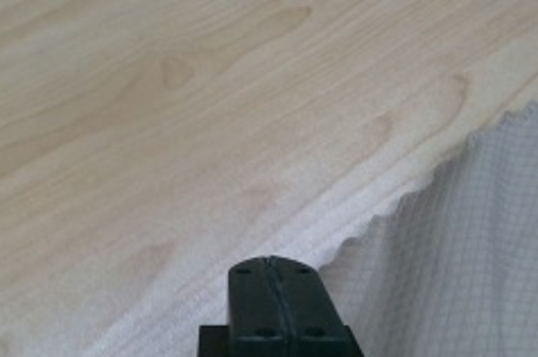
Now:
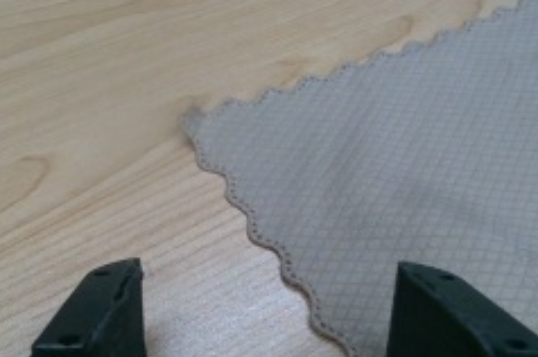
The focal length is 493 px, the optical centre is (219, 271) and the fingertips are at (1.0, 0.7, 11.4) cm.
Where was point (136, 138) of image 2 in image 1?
[97, 309]
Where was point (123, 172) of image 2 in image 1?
[85, 355]
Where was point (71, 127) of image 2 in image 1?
[27, 297]
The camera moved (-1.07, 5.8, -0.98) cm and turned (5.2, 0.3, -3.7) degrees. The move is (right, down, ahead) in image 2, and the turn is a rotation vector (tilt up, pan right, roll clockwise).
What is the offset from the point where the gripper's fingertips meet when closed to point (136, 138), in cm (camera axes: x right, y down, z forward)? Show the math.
In image 1: (97, 309)
Lens distortion: small
Without the rotation = (97, 309) rotated by (-5.2, -0.3, 3.7) degrees = (89, 346)
Parallax in y = 346 − 138 = 208 px
Pixels from centre = 346 − 271 = 75 px
Depth = (focal length × move down − pixels from centre × move ahead) / parallax = (493 × 5.8 − 75 × (-0.98)) / 208 = (2859.4 − (-73.5)) / 208 = 2932.9 / 208 = 14.1 cm
Right of the camera = (x − centre x) × depth / focal length = (136 − 219) × 14.1 / 493 = -2.4 cm
Down from the camera = (y − centre y) × depth / focal length = (138 − 271) × 14.1 / 493 = -3.8 cm
Offset = (right, down, depth) − fingertips = (-2.4, -3.8, 14.1) − (1.0, 0.7, 11.4) = (-3.4, -4.5, 2.7) cm
Between the fingers? no
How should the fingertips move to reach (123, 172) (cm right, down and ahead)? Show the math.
In image 1: (85, 355)
Lens distortion: small
Without the rotation = (85, 355) rotated by (-5.2, -0.3, 3.7) degrees = (73, 393)
Parallax in y = 393 − 172 = 221 px
Pixels from centre = 393 − 271 = 122 px
Depth = (focal length × move down − pixels from centre × move ahead) / parallax = (493 × 5.8 − 122 × (-0.98)) / 221 = (2859.4 − (-119.56)) / 221 = 2978.96 / 221 = 13.5 cm
Right of the camera = (x − centre x) × depth / focal length = (123 − 219) × 13.5 / 493 = -2.6 cm
Down from the camera = (y − centre y) × depth / focal length = (172 − 271) × 13.5 / 493 = -2.7 cm
Offset = (right, down, depth) − fingertips = (-2.6, -2.7, 13.5) − (1.0, 0.7, 11.4) = (-3.6, -3.4, 2.1) cm
Between the fingers? no
